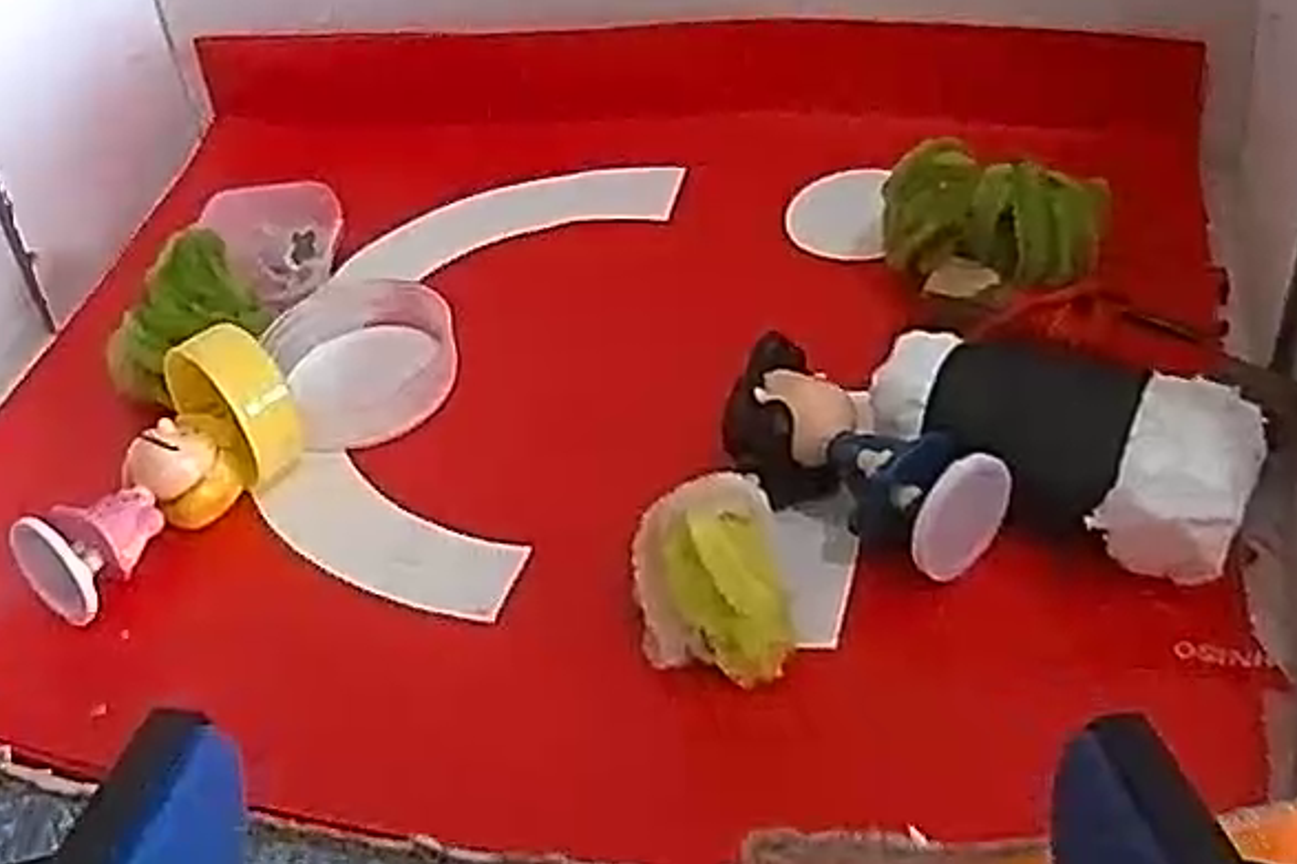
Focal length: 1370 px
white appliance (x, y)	Not in the image.
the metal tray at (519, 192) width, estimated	Can't see any metal tray.
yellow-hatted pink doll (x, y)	(173, 467)
